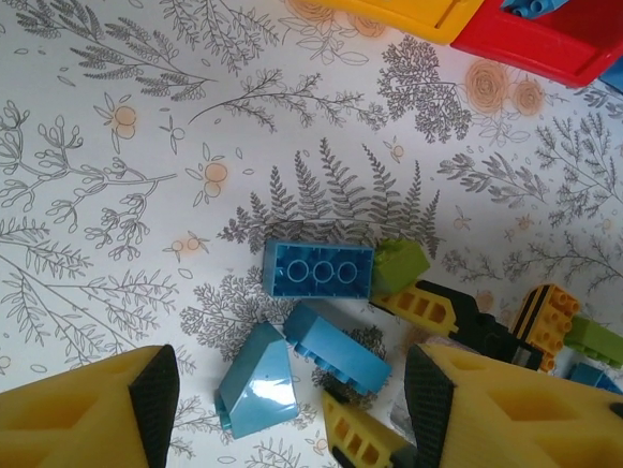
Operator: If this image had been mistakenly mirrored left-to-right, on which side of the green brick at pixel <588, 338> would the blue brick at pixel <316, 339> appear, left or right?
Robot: Right
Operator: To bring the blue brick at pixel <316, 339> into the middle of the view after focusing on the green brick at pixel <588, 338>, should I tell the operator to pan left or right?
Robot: Left
